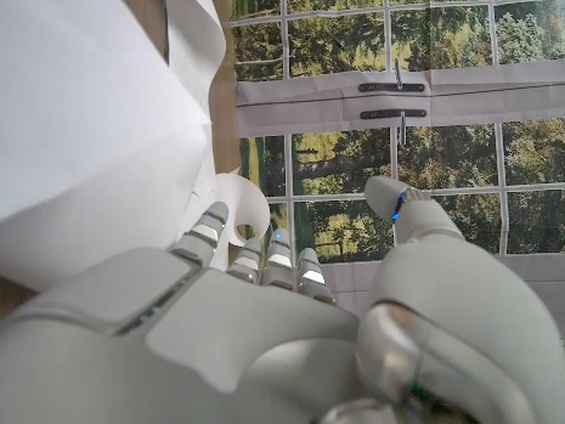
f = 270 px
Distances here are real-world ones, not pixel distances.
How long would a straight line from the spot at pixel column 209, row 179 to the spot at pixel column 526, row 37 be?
0.616 metres
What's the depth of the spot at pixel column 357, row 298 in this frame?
0.476 metres
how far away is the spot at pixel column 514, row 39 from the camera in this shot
0.456 metres
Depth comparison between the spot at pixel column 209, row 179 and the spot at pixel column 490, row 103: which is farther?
the spot at pixel column 490, row 103
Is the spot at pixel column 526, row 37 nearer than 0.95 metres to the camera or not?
yes
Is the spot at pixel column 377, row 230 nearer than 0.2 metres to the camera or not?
no
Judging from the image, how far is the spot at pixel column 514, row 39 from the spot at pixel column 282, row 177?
0.498 metres
